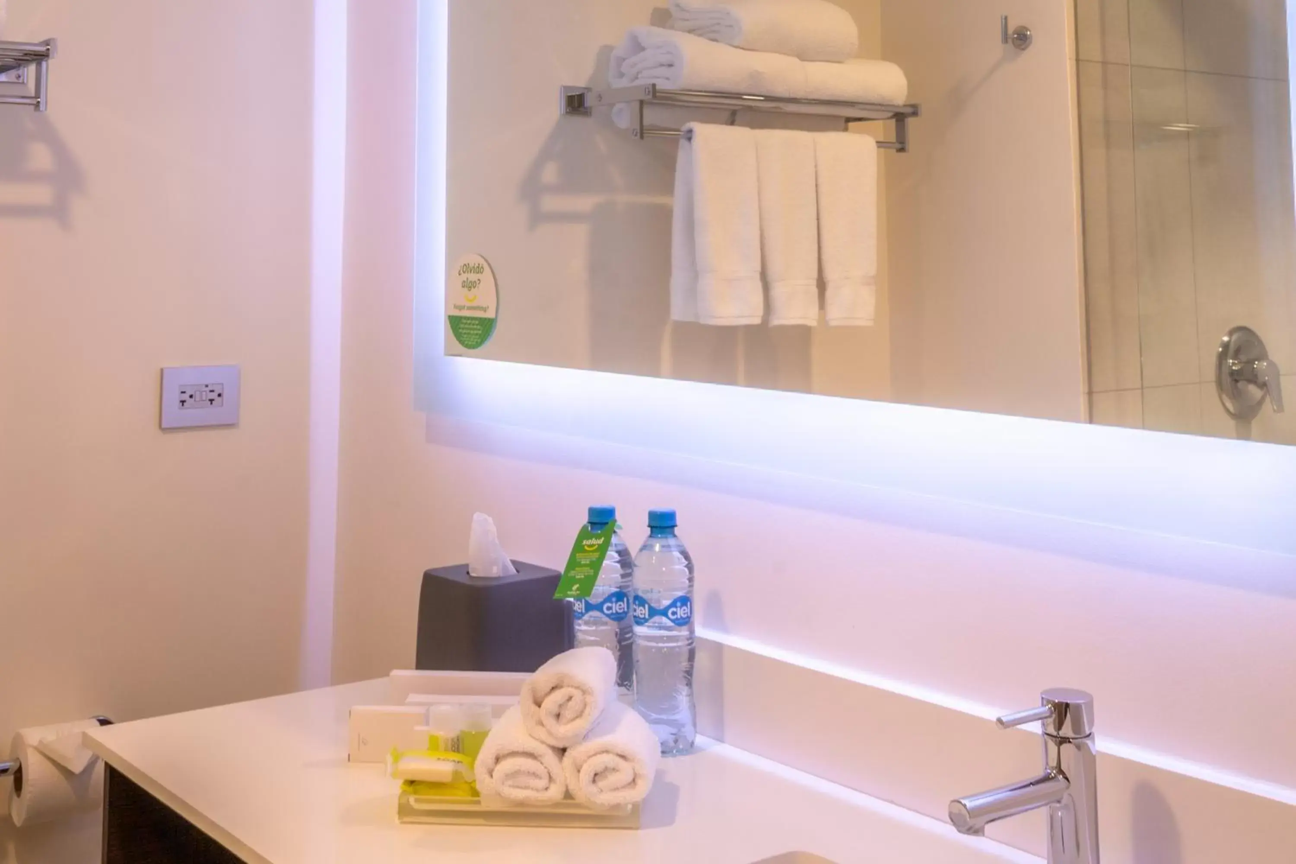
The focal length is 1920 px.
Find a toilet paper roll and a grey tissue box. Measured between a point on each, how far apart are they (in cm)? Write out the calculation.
Toilet paper roll: pixel (51, 777), depth ≈ 194.8 cm
Grey tissue box: pixel (491, 621), depth ≈ 177.3 cm
Difference across the image ≈ 49.5 cm
Depth difference = 194.8 - 177.3 = 17.5 cm
Straight-line distance = √(difference across the image² + depth difference²) = √(49.5² + 17.5²) = 52.5 cm
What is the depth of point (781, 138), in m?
1.67
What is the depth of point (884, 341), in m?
1.59
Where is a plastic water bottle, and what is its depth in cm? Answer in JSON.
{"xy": [665, 635], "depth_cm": 170.5}
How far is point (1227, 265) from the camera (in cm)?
138.7
